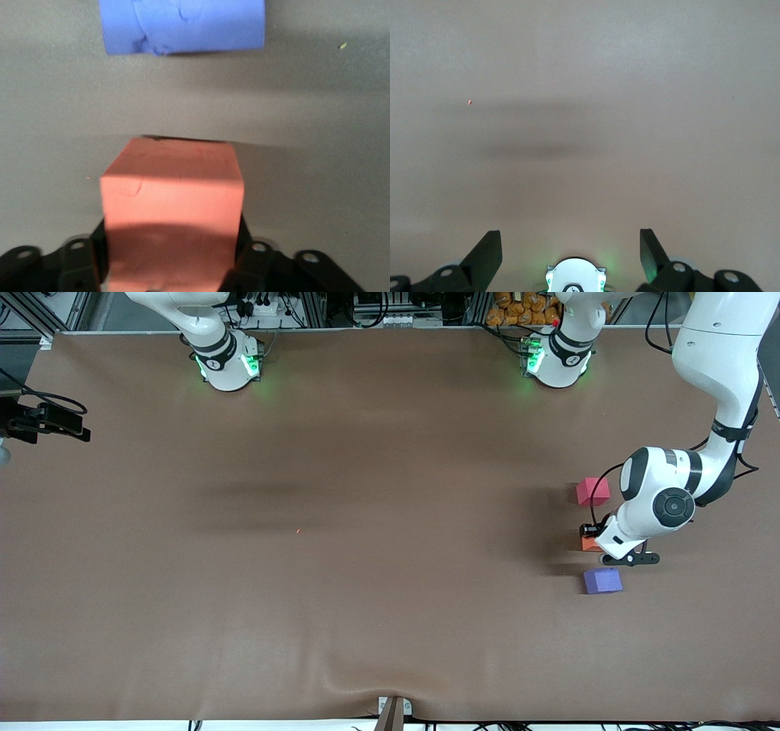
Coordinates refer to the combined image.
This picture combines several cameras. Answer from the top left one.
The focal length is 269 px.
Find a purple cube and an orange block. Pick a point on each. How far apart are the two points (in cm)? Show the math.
Purple cube: at (179, 6), depth: about 9.7 cm
Orange block: at (171, 195), depth: about 11.8 cm
Difference across the image: about 7.4 cm
Depth difference = 11.8 - 9.7 = 2.1 cm
Distance = sqrt(difference across the image^2 + depth difference^2) = sqrt(7.4^2 + 2.1^2) = 7.7 cm
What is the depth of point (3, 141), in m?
0.191
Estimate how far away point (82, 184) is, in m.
0.194
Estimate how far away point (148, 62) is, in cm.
16.3
